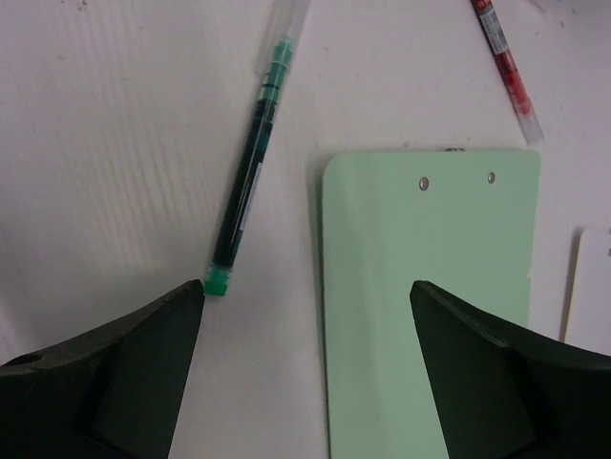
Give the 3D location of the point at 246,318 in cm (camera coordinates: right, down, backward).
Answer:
(-2.9, 3.9, -16.9)

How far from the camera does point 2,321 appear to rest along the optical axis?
0.119m

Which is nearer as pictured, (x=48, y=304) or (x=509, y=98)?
(x=48, y=304)

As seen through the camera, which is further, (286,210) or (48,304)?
(286,210)

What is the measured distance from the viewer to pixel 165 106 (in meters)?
0.143

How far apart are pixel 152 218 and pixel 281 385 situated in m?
0.100

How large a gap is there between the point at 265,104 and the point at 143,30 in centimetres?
5.3

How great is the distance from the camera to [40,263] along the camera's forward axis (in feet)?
0.406

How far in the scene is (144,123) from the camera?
139mm

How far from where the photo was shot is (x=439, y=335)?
0.118m

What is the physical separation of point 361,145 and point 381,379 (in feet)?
0.445

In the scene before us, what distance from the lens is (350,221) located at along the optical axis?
0.653ft

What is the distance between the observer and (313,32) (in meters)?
0.178

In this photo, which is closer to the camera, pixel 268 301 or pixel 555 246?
pixel 268 301

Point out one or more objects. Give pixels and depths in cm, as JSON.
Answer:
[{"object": "green pen", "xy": [250, 183], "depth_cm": 15.9}]

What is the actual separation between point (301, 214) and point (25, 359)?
0.404 feet

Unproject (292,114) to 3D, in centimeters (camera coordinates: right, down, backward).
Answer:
(-0.8, -5.5, -17.5)

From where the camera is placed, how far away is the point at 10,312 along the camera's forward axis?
4.72 inches
